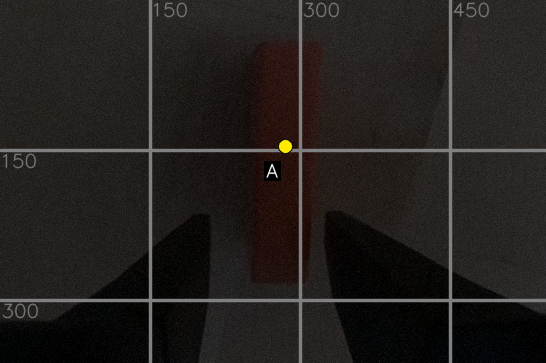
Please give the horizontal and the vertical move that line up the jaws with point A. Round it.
Right: 1 centimetre, up: 2 centimetres

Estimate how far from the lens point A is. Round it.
Approx. 10 centimetres

